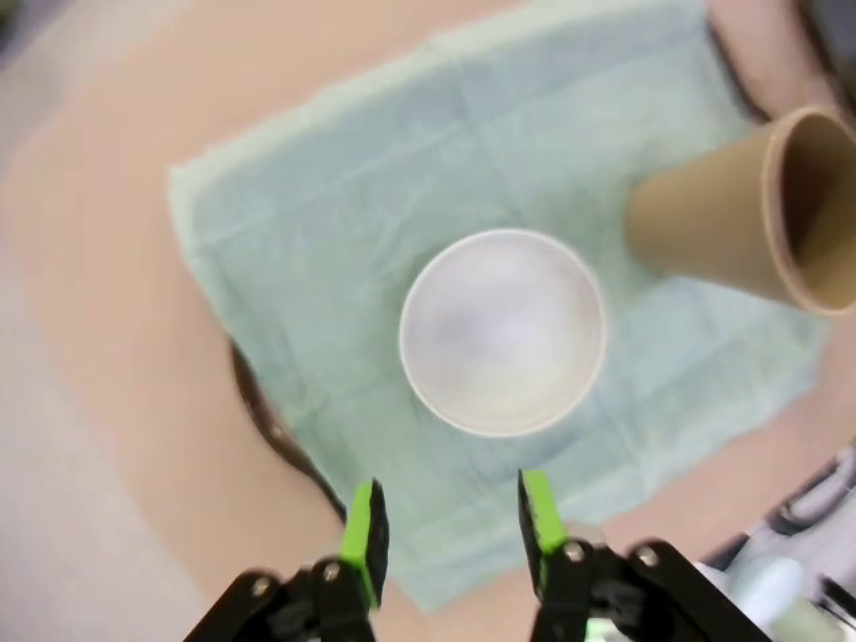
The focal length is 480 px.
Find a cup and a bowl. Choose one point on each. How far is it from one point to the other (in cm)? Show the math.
Cup: at (748, 213), depth ≈ 16.4 cm
Bowl: at (503, 333), depth ≈ 29.5 cm
Gap across the image ≈ 9.8 cm
Depth gap = 29.5 - 16.4 = 13.1 cm
Distance = sqrt(gap across the image^2 + depth gap^2) = sqrt(9.8^2 + 13.1^2) = 16.4 cm
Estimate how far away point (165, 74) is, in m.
0.26
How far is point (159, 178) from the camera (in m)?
0.28
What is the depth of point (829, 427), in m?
0.39
